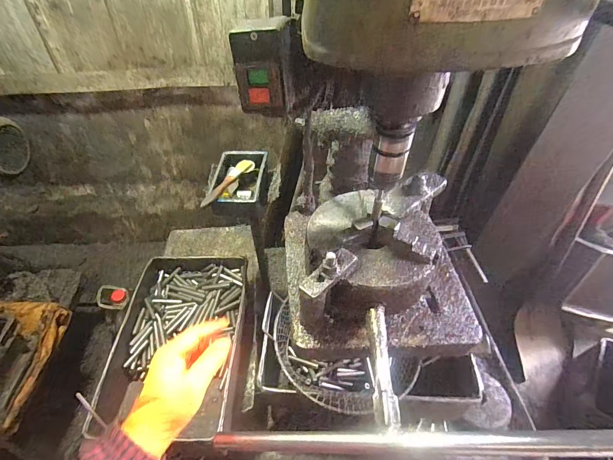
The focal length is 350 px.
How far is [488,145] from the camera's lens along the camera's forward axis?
4.509 ft

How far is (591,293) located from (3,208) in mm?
2857

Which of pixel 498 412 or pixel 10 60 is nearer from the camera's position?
pixel 498 412

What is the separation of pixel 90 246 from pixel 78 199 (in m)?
0.328

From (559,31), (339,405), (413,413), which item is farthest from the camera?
(413,413)

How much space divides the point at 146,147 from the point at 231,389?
1120mm

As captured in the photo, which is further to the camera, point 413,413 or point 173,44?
point 173,44

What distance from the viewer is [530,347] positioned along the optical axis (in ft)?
5.008

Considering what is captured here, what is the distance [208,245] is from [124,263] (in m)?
1.030

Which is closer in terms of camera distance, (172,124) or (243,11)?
(243,11)

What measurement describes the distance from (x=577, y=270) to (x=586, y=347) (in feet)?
1.367

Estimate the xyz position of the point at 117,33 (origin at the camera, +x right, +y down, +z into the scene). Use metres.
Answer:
(-0.621, -0.641, 1.078)

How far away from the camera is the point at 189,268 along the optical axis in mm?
977

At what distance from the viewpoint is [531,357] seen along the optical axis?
1533 mm

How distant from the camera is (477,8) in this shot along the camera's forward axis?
9.69 inches

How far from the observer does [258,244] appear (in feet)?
5.431

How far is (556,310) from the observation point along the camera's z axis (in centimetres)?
151.0

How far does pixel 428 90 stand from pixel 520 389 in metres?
1.567

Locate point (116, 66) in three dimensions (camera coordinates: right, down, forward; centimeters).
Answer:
(-66.3, -57.0, 114.8)

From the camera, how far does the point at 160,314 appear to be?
2.855ft

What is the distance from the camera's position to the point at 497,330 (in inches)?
59.28

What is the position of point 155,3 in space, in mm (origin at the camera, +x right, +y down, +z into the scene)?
(-465, -696, 1027)

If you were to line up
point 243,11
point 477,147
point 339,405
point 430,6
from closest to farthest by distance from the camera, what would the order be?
1. point 430,6
2. point 339,405
3. point 243,11
4. point 477,147
